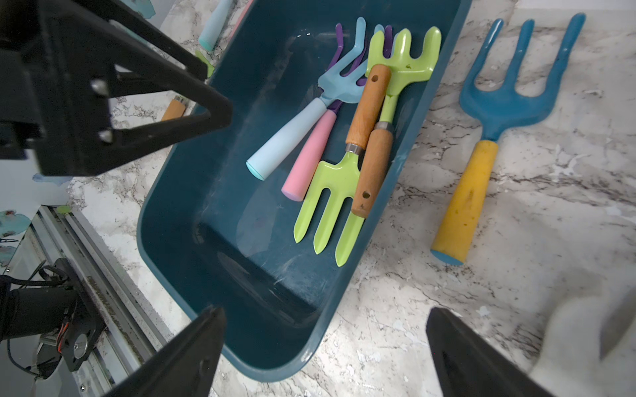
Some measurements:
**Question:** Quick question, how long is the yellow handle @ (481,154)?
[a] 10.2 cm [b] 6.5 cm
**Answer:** a

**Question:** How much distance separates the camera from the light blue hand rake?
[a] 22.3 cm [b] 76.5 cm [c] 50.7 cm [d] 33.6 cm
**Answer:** a

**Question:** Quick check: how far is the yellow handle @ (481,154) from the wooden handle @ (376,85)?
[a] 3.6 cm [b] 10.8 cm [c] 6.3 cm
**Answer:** b

